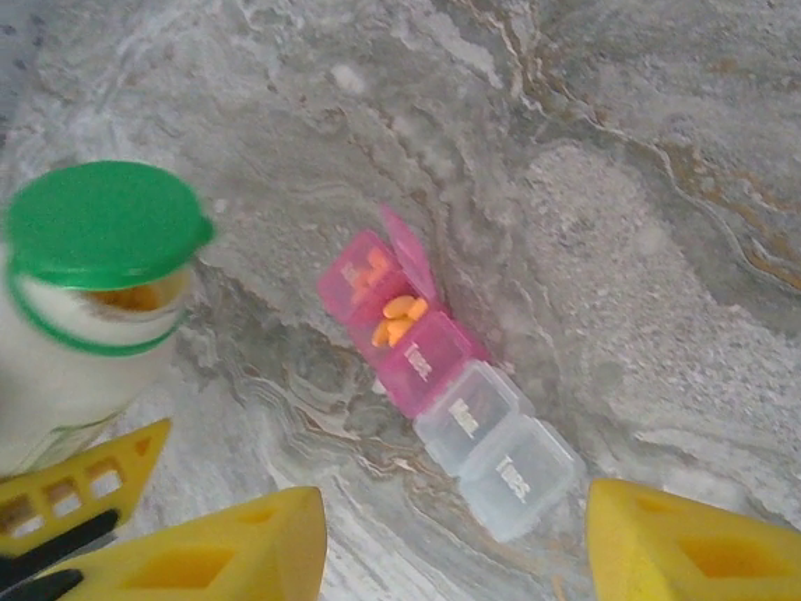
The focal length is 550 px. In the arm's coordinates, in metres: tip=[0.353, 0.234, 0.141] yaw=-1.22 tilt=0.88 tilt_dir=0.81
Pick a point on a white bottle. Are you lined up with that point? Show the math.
White bottle: pixel (104, 238)
Where the gripper would land, going straight down: (619, 492)
Error right in the picture ≈ -0.064 m
Error up in the picture ≈ 0.054 m
Picture right, in the arm's axes = (cos(yaw), sin(yaw)) = (cos(-1.22), sin(-1.22)) = (0.344, -0.939)
Picture up, in the arm's axes = (-sin(yaw), cos(yaw)) = (0.939, 0.344)
Move = error right × picture right + error up × picture up = -0.064 × (0.344, -0.939) + 0.054 × (0.939, 0.344) = (0.029, 0.079) m
Goal = tip + move = (0.353, 0.234) + (0.029, 0.079) = (0.382, 0.313) m
Distance to move = √(0.029² + 0.079²) = 0.084 m
Lined up (within 0.02 m)? 0.084 ≥ 0.02, so no
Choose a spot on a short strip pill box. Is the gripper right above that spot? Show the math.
Short strip pill box: pixel (513, 466)
Where the gripper would land, going straight down: (619, 492)
Error right in the picture ≈ -0.030 m
Error up in the picture ≈ 0.010 m
Picture right, in the arm's axes = (cos(yaw), sin(yaw)) = (cos(-1.22), sin(-1.22)) = (0.344, -0.939)
Picture up, in the arm's axes = (-sin(yaw), cos(yaw)) = (0.939, 0.344)
Move = error right × picture right + error up × picture up = -0.030 × (0.344, -0.939) + 0.010 × (0.939, 0.344) = (-0.001, 0.032) m
Goal = tip + move = (0.353, 0.234) + (-0.001, 0.032) = (0.352, 0.266) m
Distance to move = √((-0.001)² + 0.032²) = 0.032 m
Lined up (within 0.02 m)? 0.032 ≥ 0.02, so no
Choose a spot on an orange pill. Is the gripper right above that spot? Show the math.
Orange pill: pixel (421, 305)
Where the gripper would land, going straight down: (619, 492)
Error right in the picture ≈ -0.076 m
Error up in the picture ≈ 0.081 m
Picture right, in the arm's axes = (cos(yaw), sin(yaw)) = (cos(-1.22), sin(-1.22)) = (0.344, -0.939)
Picture up, in the arm's axes = (-sin(yaw), cos(yaw)) = (0.939, 0.344)
Move = error right × picture right + error up × picture up = -0.076 × (0.344, -0.939) + 0.081 × (0.939, 0.344) = (0.050, 0.099) m
Goal = tip + move = (0.353, 0.234) + (0.050, 0.099) = (0.403, 0.333) m
Distance to move = √(0.050² + 0.099²) = 0.111 m
Lined up (within 0.02 m)? 0.111 ≥ 0.02, so no
